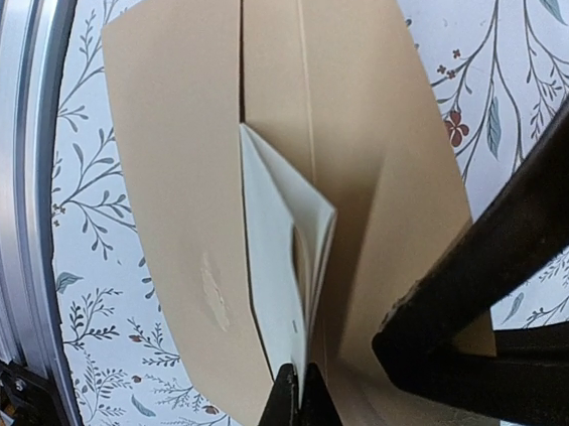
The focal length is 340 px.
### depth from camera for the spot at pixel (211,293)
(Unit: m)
0.136 metres

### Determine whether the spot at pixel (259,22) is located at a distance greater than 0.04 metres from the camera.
yes

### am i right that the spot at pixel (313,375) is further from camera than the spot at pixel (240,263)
no

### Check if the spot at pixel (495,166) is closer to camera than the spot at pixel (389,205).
no

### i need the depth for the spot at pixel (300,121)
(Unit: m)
0.074 metres

